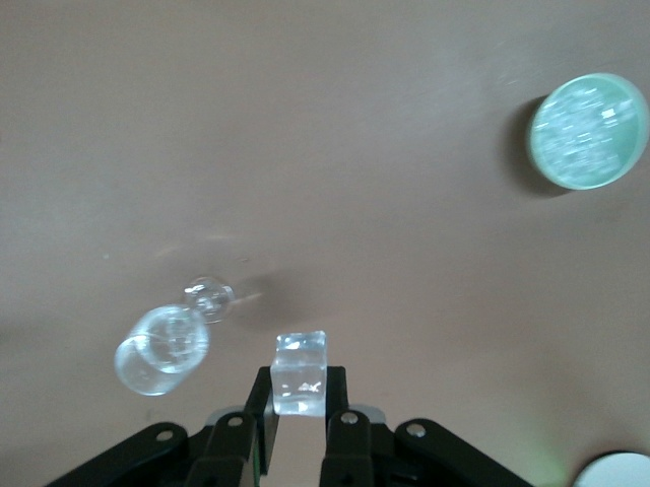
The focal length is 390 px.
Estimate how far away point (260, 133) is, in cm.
52.3
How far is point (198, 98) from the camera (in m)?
0.514
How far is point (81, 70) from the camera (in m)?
0.507
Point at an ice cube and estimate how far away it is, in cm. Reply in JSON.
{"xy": [300, 372], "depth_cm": 14.6}
